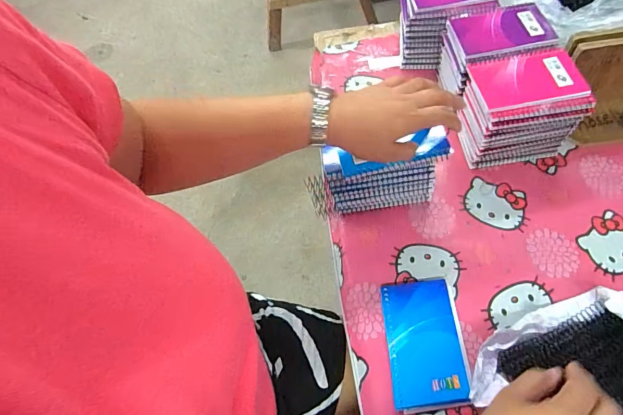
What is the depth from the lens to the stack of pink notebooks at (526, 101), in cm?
53.4
